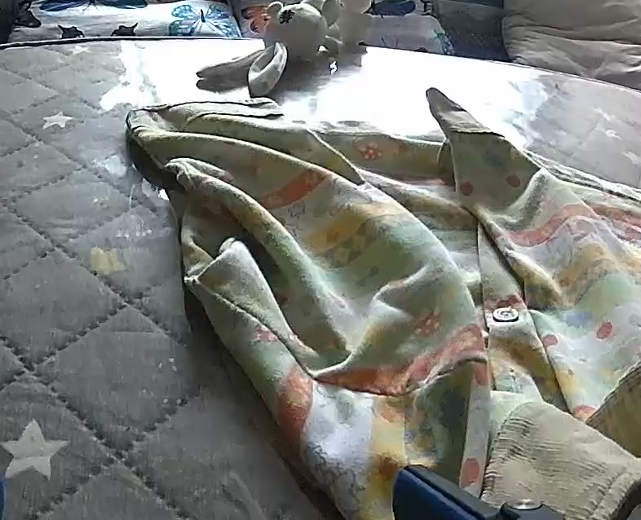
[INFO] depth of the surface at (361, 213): 29.8 cm.
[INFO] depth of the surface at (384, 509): 18.3 cm.
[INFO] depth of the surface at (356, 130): 38.3 cm.
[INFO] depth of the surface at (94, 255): 27.8 cm.
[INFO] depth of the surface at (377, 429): 20.6 cm.
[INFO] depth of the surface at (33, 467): 18.5 cm.
